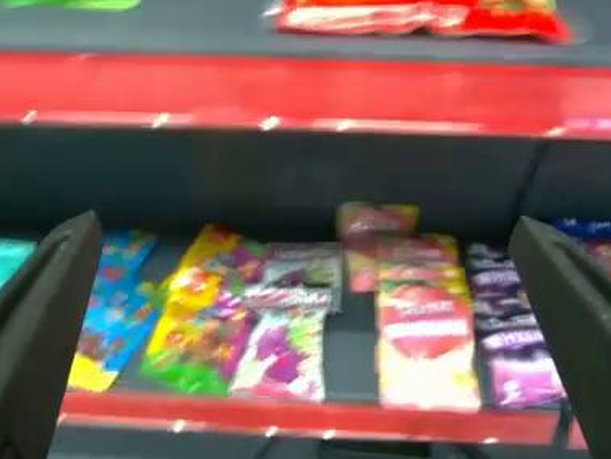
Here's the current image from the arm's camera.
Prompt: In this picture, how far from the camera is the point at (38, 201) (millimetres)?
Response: approx. 770 millimeters

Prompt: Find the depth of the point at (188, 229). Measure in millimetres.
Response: approx. 789 millimeters

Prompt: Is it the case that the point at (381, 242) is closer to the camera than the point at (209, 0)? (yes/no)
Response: no

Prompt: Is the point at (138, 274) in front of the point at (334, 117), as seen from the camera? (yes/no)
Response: no

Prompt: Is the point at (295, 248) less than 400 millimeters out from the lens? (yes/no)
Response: no

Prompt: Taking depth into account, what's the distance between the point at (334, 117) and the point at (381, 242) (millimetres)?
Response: approx. 467 millimeters

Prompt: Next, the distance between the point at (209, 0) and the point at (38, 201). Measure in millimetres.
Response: approx. 520 millimeters

